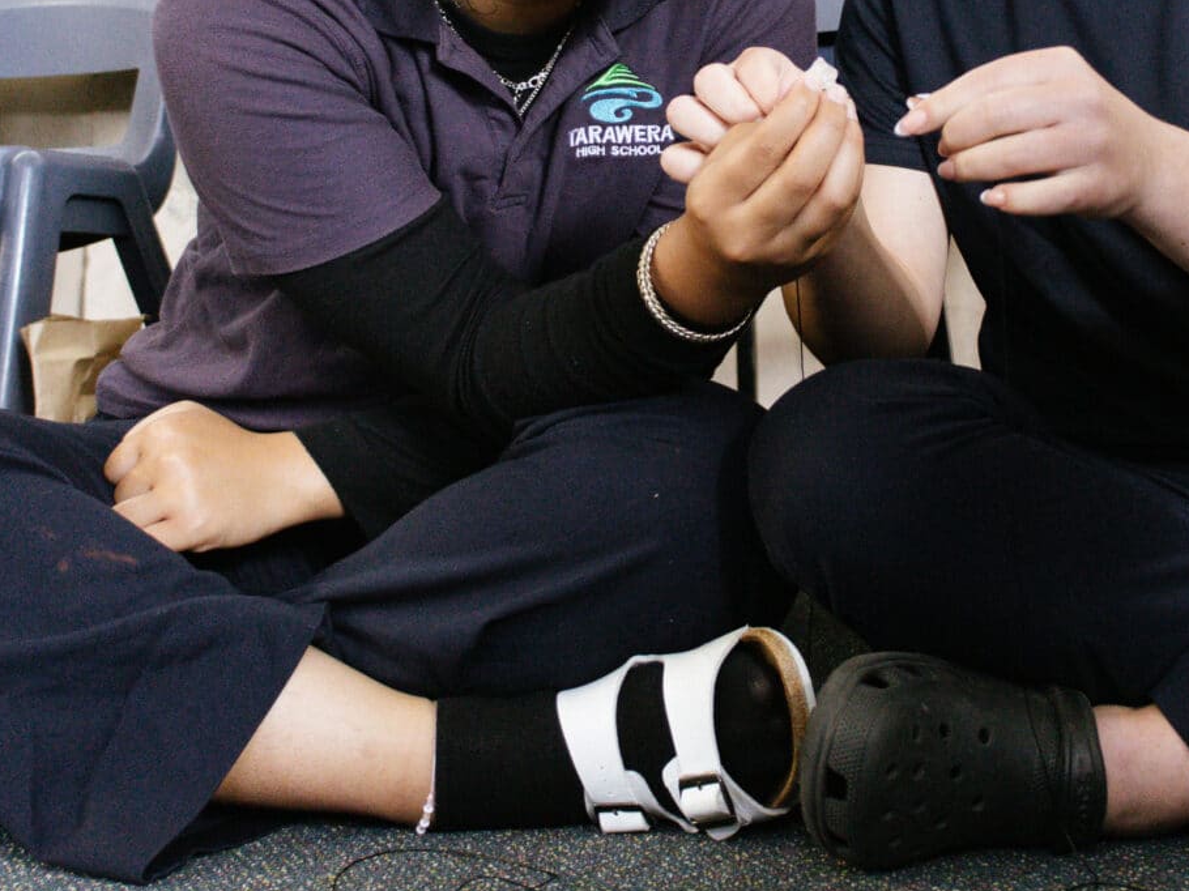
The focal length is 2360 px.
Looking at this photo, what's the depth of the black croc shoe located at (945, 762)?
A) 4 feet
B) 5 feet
A)
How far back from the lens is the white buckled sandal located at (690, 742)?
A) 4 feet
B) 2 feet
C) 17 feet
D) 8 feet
A)
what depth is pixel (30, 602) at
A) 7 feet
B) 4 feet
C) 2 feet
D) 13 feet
B)
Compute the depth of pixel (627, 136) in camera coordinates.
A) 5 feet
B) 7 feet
A)
